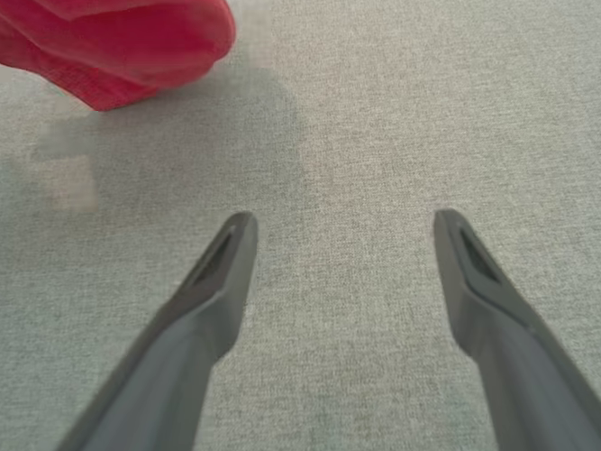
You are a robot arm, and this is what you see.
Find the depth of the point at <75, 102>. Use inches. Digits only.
11.0
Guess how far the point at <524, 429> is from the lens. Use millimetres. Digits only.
64
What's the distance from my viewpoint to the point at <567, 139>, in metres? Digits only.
0.206
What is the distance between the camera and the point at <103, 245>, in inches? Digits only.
8.4
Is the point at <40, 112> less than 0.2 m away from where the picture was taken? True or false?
False
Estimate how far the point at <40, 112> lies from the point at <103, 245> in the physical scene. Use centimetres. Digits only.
12.5
